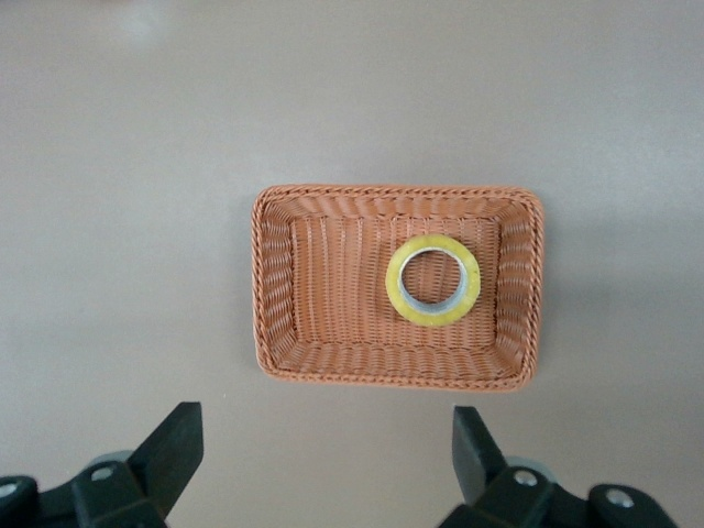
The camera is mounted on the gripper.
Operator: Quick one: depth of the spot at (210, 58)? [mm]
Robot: roughly 558 millimetres
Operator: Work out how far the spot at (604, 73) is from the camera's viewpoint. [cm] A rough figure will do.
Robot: roughly 51 centimetres
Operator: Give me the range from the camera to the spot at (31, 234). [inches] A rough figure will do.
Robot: roughly 24 inches
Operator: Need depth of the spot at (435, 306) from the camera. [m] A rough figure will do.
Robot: roughly 0.54 metres
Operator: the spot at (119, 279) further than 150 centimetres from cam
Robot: no
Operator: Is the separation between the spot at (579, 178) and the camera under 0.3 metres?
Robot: no
